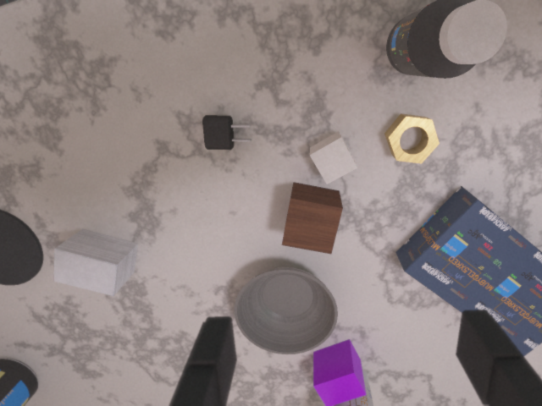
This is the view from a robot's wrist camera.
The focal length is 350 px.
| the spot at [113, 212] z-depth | 0.376 m. |
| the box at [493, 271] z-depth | 0.311 m. |
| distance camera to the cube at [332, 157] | 0.298 m. |
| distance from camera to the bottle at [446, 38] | 0.176 m. |
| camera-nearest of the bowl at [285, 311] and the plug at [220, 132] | The plug. |
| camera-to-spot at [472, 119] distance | 0.300 m. |
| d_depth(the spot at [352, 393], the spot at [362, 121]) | 0.056 m. |
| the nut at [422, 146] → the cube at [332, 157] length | 0.083 m. |
